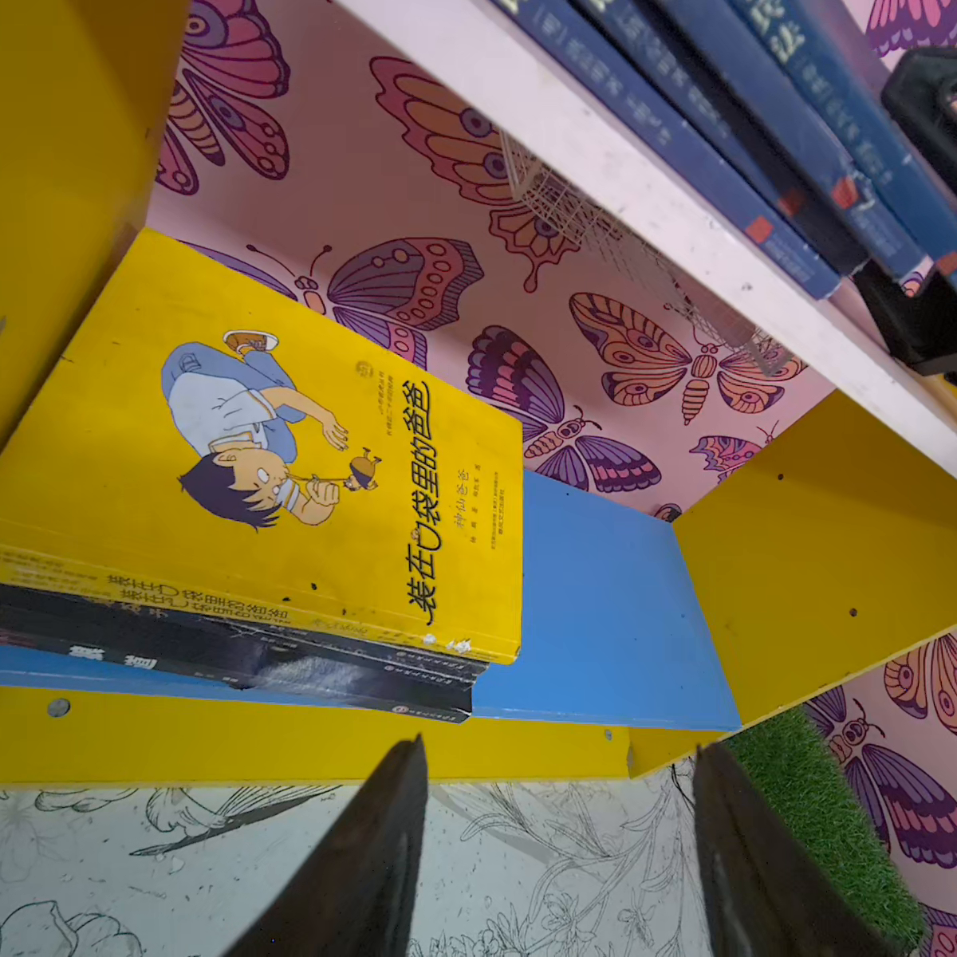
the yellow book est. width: 15 cm
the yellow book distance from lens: 23 cm
